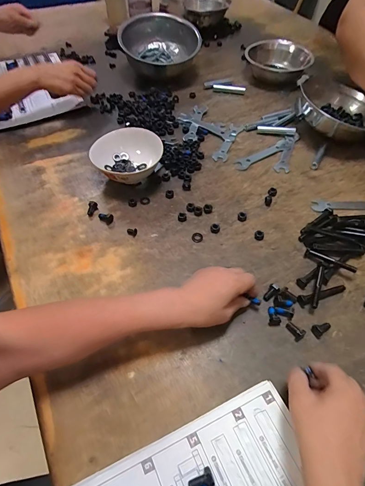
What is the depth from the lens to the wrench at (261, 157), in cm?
64.3
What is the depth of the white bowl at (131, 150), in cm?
56.5
